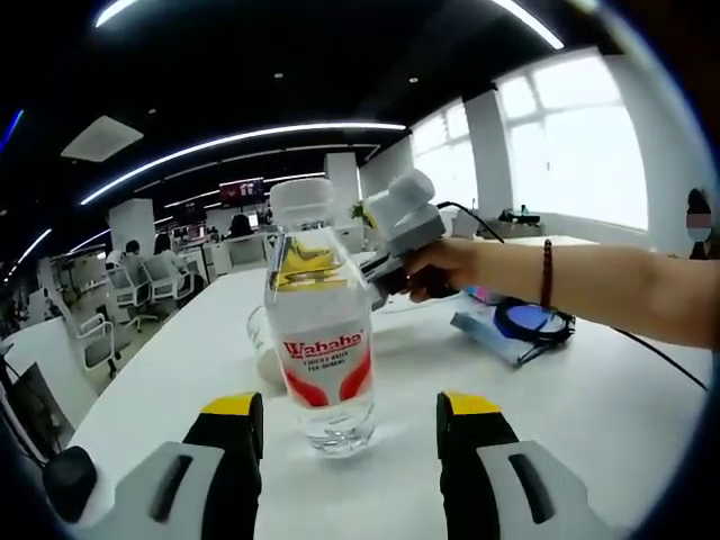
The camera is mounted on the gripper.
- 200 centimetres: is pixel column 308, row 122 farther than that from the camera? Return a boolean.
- true
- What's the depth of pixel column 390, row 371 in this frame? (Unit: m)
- 0.239 metres
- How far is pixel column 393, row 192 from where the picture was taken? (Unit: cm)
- 21.9 centimetres
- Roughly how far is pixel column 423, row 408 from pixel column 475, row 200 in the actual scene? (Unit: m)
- 3.628 metres
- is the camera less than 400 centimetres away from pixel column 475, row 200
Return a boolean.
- true
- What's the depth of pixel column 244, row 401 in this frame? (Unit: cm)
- 8.9 centimetres
